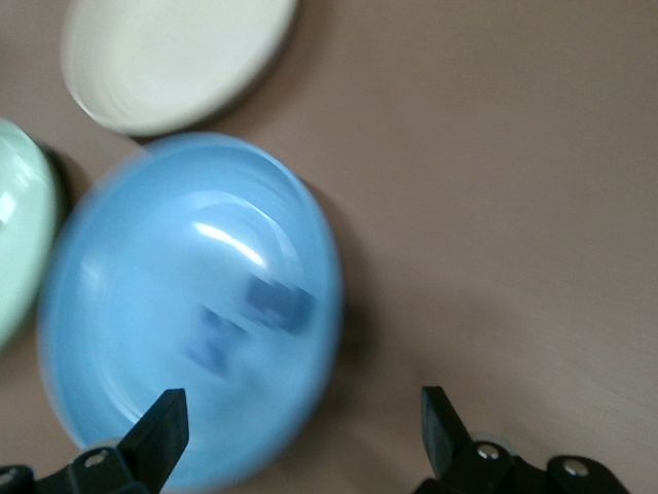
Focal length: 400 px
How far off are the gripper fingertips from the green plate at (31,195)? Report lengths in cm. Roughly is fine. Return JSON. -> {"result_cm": 30}
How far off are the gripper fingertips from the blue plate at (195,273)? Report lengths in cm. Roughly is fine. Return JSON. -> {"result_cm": 12}
